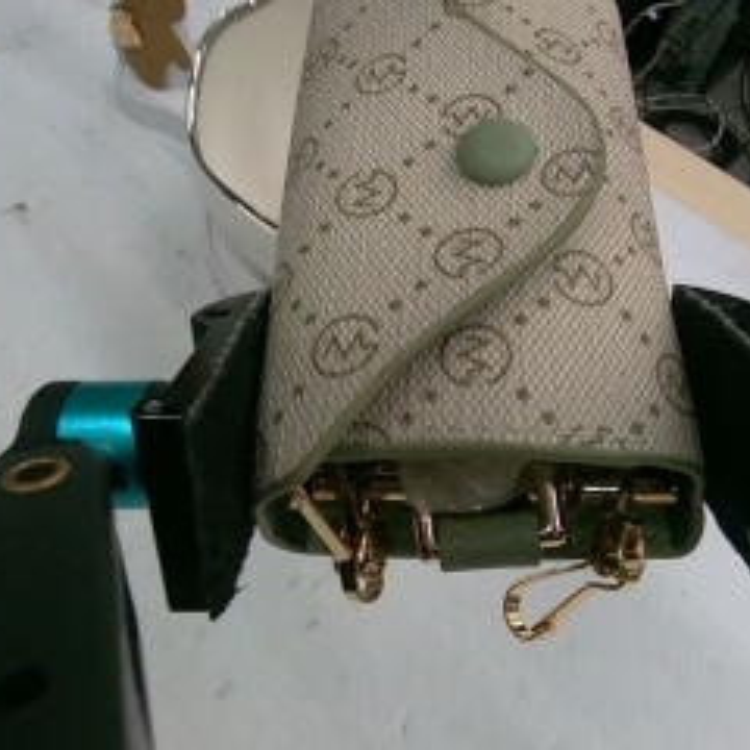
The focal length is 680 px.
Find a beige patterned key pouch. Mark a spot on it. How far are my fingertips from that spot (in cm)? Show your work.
Where the fingertips would meet: at (471, 414), depth ~ 11.2 cm
Beige patterned key pouch: at (476, 429), depth ~ 8.6 cm
Ahead = object depth - fingertip depth = 8.6 - 11.2 = -2.6 cm
Right of the fingertips ~ -0.1 cm
Down from the fingertips ~ 0.0 cm
Straight-line distance = sqrt(ahead**2 + right**2 + down**2) = sqrt((-2.6)**2 + (-0.1)**2 + 0.0**2) = 2.6 cm
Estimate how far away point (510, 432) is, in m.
0.09
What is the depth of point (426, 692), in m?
0.21
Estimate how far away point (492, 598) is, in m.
0.23
